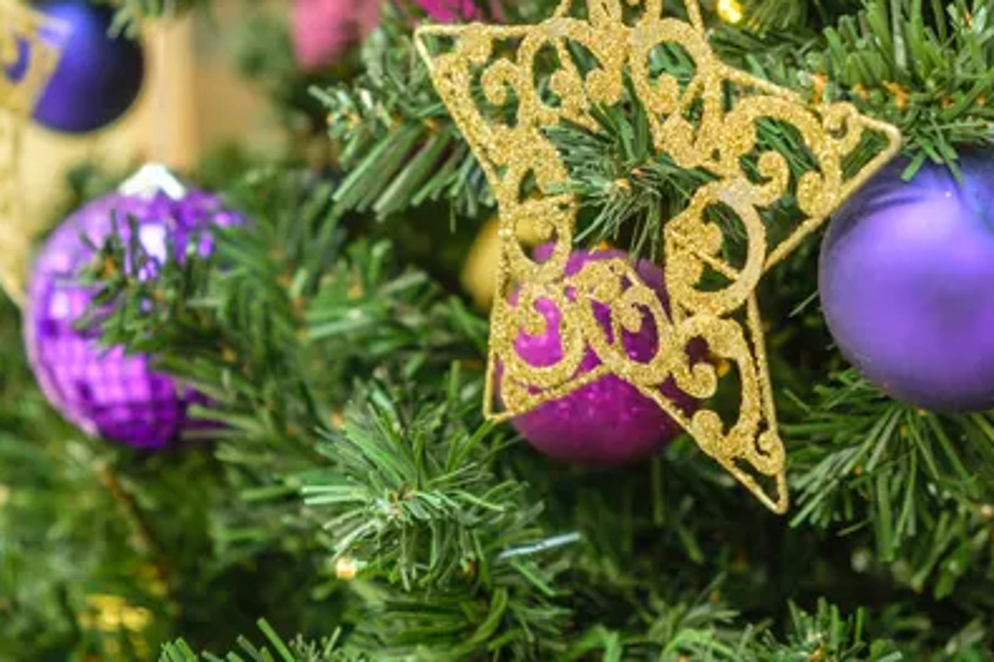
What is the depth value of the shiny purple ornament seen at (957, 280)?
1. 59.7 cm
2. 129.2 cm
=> 1.
